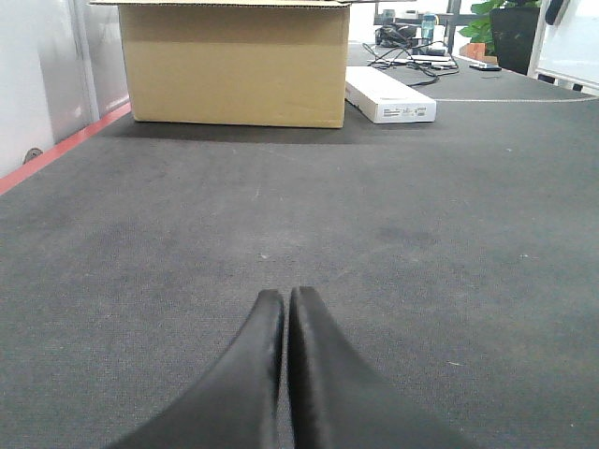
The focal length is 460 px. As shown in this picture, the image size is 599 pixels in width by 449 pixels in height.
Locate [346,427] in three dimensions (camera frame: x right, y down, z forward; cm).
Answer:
(0.8, 3.0, 6.2)

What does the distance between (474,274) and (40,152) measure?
2.548 feet

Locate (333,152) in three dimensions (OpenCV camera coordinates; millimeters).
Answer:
(79, -93, 837)

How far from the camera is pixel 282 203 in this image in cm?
62.4

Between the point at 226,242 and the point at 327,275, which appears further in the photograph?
the point at 226,242

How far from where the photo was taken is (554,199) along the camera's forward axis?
2.112ft

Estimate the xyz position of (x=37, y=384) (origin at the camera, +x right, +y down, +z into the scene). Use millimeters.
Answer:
(-175, 126, 325)

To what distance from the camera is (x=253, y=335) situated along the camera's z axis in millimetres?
92

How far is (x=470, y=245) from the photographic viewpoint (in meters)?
0.52

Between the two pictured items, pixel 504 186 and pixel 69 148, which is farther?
pixel 69 148

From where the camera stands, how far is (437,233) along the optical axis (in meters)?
0.55

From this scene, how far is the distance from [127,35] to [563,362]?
2.995 feet

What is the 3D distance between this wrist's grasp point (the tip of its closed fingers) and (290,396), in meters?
0.02

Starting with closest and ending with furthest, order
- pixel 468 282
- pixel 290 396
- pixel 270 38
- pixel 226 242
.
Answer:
pixel 290 396, pixel 468 282, pixel 226 242, pixel 270 38

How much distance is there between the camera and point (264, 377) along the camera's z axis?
77 millimetres

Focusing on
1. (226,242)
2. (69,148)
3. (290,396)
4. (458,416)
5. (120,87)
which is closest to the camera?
(290,396)

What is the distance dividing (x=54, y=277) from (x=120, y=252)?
0.224 feet

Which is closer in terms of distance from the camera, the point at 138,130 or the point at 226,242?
the point at 226,242

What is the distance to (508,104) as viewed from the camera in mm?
1249

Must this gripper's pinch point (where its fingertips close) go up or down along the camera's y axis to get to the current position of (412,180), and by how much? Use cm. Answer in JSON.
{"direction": "up", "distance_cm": 6.7}

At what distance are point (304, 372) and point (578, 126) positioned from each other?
1152mm

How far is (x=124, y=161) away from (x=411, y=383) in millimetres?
608

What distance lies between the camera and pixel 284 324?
0.22m

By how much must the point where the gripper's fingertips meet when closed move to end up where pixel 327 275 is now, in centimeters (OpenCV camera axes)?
(3.6, 4.1, 33.8)

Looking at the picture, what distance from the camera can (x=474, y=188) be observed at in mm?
683

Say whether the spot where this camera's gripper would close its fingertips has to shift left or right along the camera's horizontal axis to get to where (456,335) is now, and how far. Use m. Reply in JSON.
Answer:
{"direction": "right", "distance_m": 0.134}

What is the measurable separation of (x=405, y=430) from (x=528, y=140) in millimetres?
984
